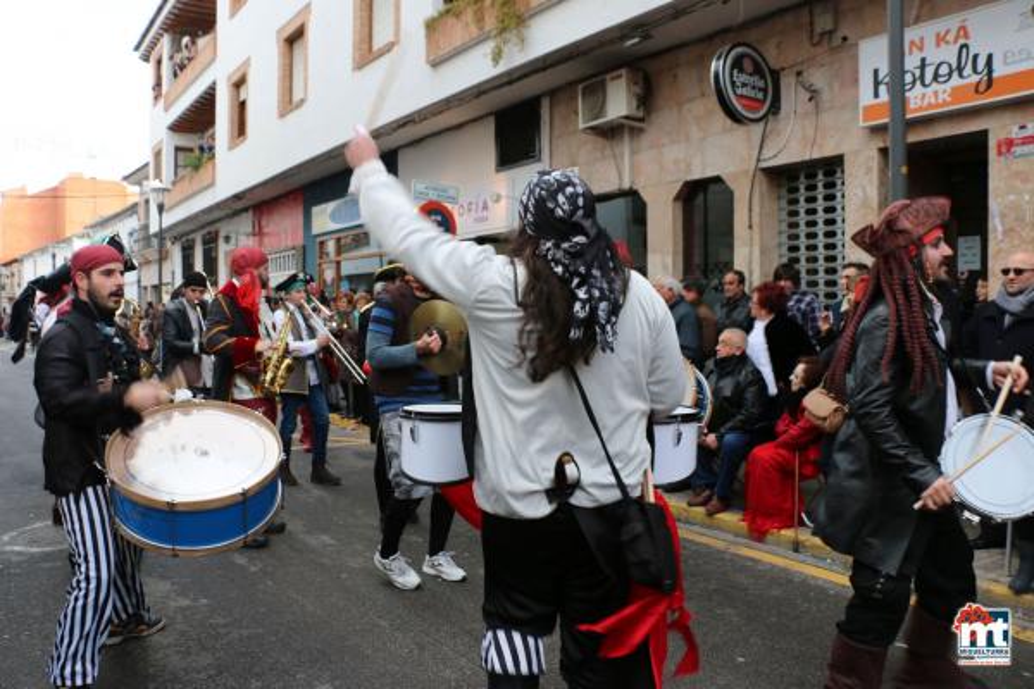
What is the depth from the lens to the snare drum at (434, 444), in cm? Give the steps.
Edges: (436, 403), (436, 486)
True size parallel to the image plane ≈ 25.9 cm
Apparent size = 486 - 403 = 83 px
Focal length ≈ 890 px
Distance = focal length · true size / apparent size = 890 · 25.9 / 83 = 277.7 cm
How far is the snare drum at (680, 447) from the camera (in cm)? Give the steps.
Edges: (678, 407), (677, 484)
True size parallel to the image plane ≈ 25.5 cm
Apparent size = √((678 - 677)² + (484 - 407)²) = 77 px
Distance = focal length · true size / apparent size = 890 · 25.5 / 77 = 294.7 cm
